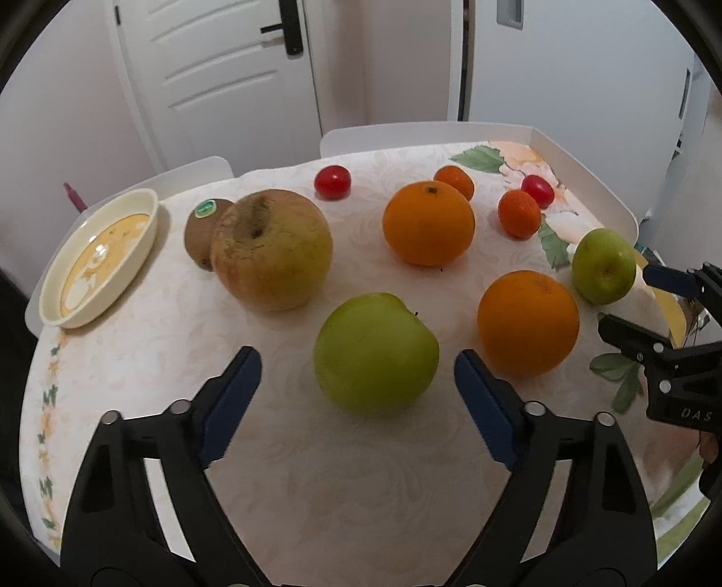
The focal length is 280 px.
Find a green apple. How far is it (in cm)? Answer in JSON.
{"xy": [374, 353], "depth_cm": 9.7}
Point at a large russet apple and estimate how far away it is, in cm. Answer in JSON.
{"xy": [271, 247], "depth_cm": 12.8}
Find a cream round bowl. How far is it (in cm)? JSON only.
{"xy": [139, 200], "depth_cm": 24.8}
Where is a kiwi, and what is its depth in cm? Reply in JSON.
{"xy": [204, 216], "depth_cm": 18.3}
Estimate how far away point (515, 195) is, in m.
0.182
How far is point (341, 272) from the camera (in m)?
0.183
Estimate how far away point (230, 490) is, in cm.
9.8
